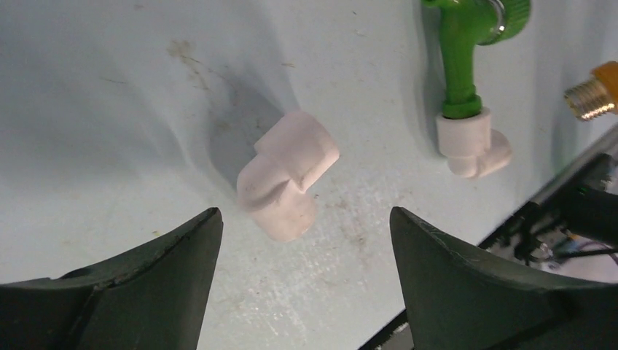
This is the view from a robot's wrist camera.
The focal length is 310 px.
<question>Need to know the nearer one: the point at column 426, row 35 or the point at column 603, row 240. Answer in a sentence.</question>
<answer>Checking the point at column 426, row 35 against the point at column 603, row 240, the one with less depth is the point at column 426, row 35.</answer>
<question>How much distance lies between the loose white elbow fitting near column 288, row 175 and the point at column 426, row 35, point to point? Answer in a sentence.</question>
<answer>From the loose white elbow fitting near column 288, row 175 to the point at column 426, row 35 it is 15.4 centimetres.</answer>
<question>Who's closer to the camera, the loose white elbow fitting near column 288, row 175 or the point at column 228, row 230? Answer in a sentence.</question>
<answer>Comparing the loose white elbow fitting near column 288, row 175 and the point at column 228, row 230, the smaller distance from the camera belongs to the loose white elbow fitting near column 288, row 175.</answer>
